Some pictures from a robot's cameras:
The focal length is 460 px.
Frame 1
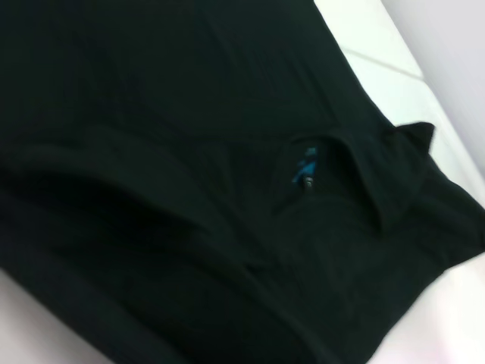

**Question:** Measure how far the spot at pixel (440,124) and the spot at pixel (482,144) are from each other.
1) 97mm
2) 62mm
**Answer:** 1

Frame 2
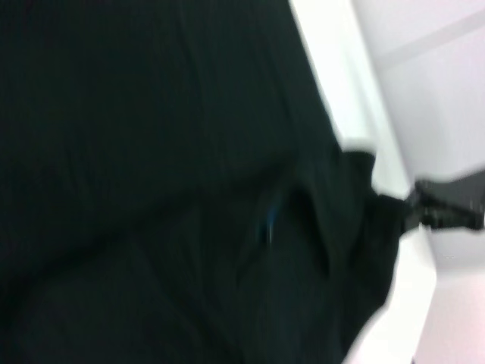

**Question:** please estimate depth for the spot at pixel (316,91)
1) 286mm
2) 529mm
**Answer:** 2

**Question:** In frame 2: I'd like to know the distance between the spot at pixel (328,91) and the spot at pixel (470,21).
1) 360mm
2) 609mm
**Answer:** 1

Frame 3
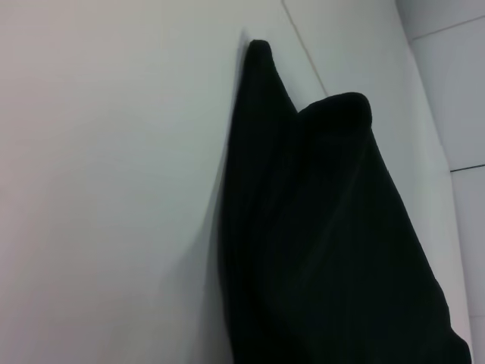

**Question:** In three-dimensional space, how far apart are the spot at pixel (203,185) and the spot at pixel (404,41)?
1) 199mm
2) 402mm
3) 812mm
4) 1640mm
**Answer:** 3

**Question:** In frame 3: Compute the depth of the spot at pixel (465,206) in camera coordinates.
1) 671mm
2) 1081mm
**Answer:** 2

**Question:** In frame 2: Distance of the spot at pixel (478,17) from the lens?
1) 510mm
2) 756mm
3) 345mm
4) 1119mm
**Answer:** 2

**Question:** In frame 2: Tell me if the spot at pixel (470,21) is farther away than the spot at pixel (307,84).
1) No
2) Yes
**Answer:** 2

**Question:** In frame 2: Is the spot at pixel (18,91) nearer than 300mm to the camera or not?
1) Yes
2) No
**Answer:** 1

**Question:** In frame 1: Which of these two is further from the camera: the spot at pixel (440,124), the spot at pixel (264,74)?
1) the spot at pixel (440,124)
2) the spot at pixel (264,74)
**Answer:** 1

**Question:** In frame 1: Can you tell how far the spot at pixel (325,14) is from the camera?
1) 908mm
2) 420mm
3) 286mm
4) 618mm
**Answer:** 4

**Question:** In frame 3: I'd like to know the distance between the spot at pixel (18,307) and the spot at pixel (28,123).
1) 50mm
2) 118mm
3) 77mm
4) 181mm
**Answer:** 1

